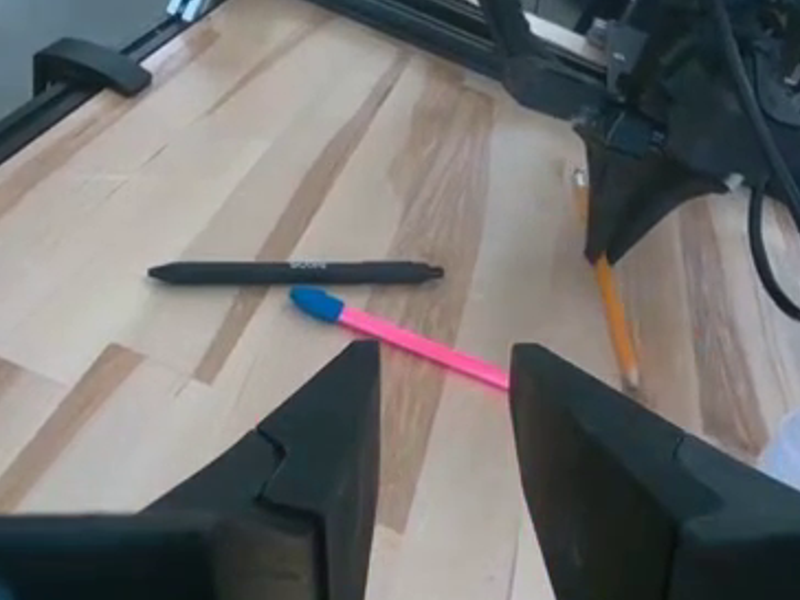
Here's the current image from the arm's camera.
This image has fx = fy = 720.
[request] Give me the side offset to the black pen located at <295, 275>, measured from the fingertips.
[reply] Left: 5.0 cm
[request] How far ahead of the fingertips is the black pen located at <295, 275>, measured along the gripper's pointing direction?
[reply] 21.3 cm
